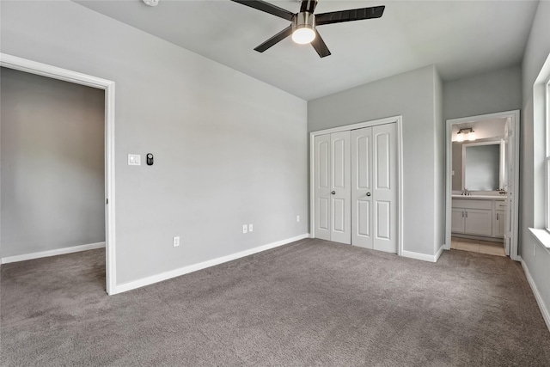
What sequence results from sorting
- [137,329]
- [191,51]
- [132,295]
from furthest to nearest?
[191,51] > [132,295] > [137,329]

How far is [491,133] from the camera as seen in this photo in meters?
4.82

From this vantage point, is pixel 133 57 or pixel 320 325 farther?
pixel 133 57

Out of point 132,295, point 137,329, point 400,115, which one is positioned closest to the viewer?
point 137,329

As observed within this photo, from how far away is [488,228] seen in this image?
4.50 m

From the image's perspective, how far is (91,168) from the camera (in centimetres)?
423

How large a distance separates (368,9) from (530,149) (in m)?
2.37

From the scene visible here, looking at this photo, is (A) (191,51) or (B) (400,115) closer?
(A) (191,51)

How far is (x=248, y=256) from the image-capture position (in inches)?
143

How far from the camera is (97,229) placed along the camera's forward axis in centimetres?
426

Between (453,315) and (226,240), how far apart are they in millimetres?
2617

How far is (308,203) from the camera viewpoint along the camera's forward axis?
4871mm

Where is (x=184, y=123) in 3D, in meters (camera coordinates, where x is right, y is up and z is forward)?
(-1.12, 0.74, 2.98)

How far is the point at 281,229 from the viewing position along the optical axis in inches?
169

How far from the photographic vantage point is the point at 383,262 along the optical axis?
11.0ft

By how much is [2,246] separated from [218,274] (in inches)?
127

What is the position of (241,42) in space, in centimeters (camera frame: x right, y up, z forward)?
(-40, 166, 284)

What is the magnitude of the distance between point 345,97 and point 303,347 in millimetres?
3895

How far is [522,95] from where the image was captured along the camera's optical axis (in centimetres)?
325

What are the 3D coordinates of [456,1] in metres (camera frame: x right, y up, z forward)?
(1.64, 1.65, 2.18)

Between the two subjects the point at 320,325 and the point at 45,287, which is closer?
the point at 320,325

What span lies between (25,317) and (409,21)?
14.5ft

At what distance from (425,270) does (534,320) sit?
3.75 ft
